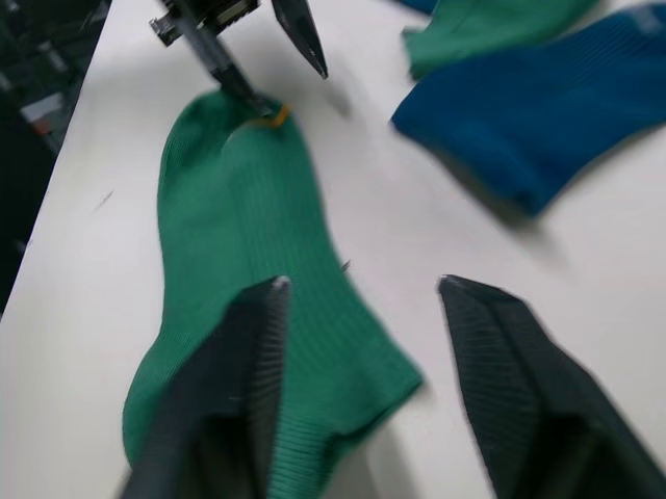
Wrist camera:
(1) Of point (319,368) and point (319,157), which lies nearer to the camera?
Solution: Point (319,368)
(2) Of point (492,475) and point (559,278), which lies nearer to the camera?
Solution: Point (492,475)
(3) Of point (437,138) and point (534,318), which lies nearer to the camera?
Solution: Point (534,318)
(4) How far does the camera sit from point (402,202) (cm)?
Solution: 18.4 centimetres
